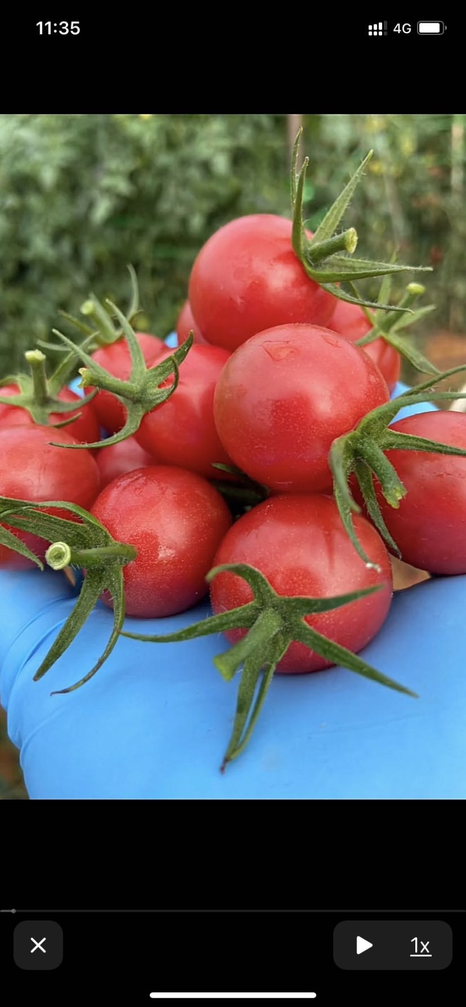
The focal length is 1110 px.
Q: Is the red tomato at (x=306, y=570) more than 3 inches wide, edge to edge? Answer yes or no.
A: No.
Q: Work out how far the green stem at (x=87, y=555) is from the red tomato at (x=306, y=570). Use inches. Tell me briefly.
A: 1.5 inches or so.
